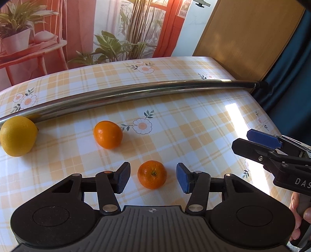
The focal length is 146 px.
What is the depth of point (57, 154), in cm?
16.7
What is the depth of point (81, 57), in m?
0.513
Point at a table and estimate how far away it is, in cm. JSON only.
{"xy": [194, 124], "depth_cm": 25.5}
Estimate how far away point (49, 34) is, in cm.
34.5
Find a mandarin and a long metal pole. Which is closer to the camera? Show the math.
Mandarin: pixel (108, 134), depth: about 17.5 cm
Long metal pole: pixel (136, 92), depth: about 23.5 cm
Compare the depths: 17.5 < 23.5
Closer to the camera: mandarin
